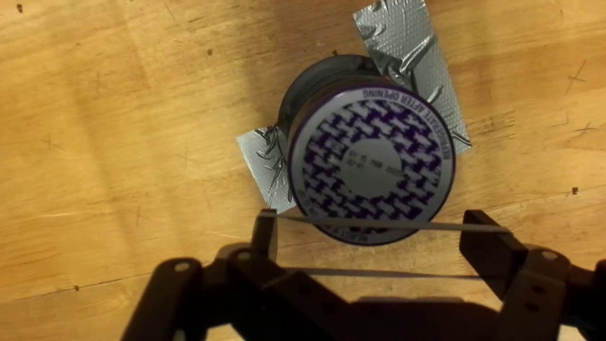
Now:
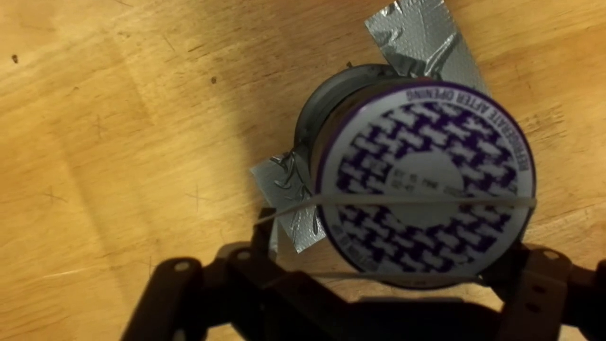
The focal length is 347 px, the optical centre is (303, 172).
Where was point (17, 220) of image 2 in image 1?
[15, 162]
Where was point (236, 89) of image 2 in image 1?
[229, 63]
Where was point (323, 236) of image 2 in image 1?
[294, 203]
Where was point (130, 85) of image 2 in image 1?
[130, 48]
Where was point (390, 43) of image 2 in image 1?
[373, 37]
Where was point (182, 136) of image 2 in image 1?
[176, 100]
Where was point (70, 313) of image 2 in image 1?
[61, 250]
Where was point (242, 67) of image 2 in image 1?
[237, 43]
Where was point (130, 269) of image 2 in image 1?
[119, 216]
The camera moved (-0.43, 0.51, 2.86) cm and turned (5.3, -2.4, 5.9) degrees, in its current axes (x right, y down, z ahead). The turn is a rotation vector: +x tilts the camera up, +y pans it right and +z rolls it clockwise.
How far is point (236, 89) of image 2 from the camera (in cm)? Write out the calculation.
Same point in image 1: (229, 63)
Lens distortion: small
Corrected for the turn = (229, 63) rotated by (-5.3, 2.4, -5.9) degrees = (237, 105)
Disparity in y = 105 - 89 = 16 px
Pixels from centre = 105 - 172 = -67 px
Depth = (focal length × move down - pixels from centre × move ahead) / disparity = (347 × 0.51 - (-67) × 2.86) / 16 = (176.97 - (-191.62)) / 16 = 368.59 / 16 = 23.0 cm
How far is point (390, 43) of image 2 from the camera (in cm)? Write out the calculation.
Same point in image 1: (373, 37)
Lens distortion: small
Corrected for the turn = (373, 37) rotated by (-5.3, 2.4, -5.9) degrees = (373, 65)
Disparity in y = 65 - 43 = 22 px
Pixels from centre = 65 - 172 = -107 px
Depth = (focal length × move down - pixels from centre × move ahead) / disparity = (347 × 0.51 - (-107) × 2.86) / 22 = (176.97 - (-306.02)) / 22 = 482.99 / 22 = 22.0 cm
